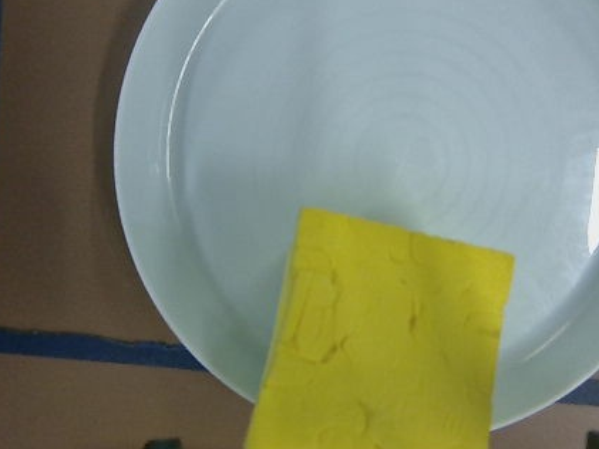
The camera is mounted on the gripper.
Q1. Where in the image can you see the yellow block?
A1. <382, 347>

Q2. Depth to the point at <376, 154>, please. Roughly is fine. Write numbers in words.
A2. Twenty-two centimetres.

